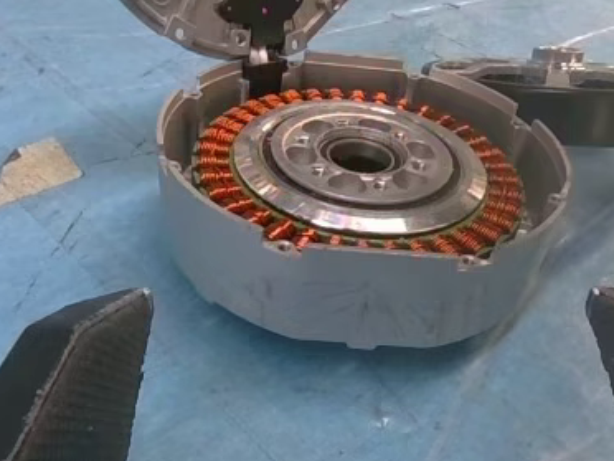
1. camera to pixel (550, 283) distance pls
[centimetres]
That's 16.9 cm.
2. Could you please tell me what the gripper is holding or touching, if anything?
The gripper does not appear to be holding or touching anything.
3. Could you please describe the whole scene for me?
An opened motor with a grey metal casing sits on a scuffed blue surface, showing a ring of copper windings around a shiny metal centre. Two dark gripper fingers reach in from the left and right edges. Other metal and dark parts are partly visible behind the casing.
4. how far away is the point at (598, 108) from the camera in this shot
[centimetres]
The point at (598, 108) sits about 17.5 cm away.
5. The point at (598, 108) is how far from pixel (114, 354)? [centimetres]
That's roughly 14.4 cm.
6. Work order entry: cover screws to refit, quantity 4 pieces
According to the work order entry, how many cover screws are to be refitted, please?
The work order lists 4 pieces.
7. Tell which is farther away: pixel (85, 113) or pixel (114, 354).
Pixel (85, 113).
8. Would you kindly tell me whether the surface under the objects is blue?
Yes, it is blue.
